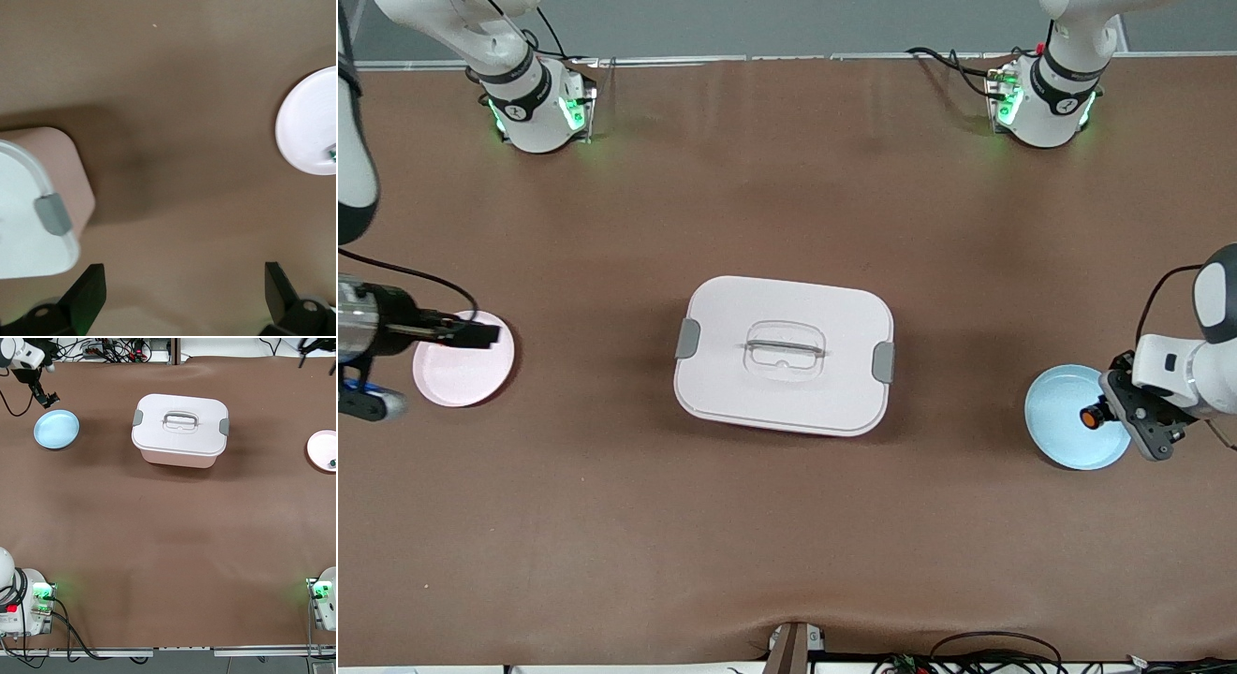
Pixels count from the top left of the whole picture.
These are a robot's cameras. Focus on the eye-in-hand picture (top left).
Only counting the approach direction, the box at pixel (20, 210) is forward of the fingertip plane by 220 mm.
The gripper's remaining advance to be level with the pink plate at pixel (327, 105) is 291 mm.
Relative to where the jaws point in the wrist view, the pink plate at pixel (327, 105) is 131 mm up.
